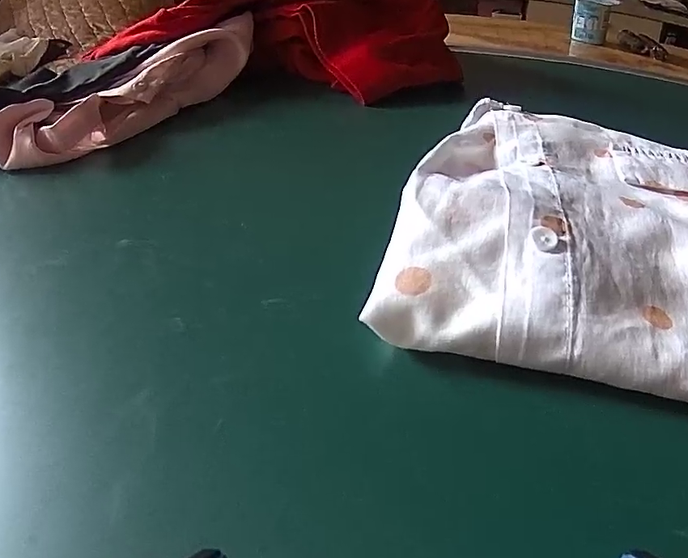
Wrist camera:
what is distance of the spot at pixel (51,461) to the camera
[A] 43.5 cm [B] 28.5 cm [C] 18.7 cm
[C]

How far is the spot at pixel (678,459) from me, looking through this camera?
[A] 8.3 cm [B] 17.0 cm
[B]

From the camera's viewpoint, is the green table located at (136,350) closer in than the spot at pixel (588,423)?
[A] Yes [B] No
[B]

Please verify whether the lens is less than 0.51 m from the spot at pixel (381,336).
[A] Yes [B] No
[A]

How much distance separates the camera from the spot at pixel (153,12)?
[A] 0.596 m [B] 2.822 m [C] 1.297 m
[C]

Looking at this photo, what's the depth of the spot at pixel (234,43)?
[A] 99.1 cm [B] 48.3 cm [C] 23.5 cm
[B]

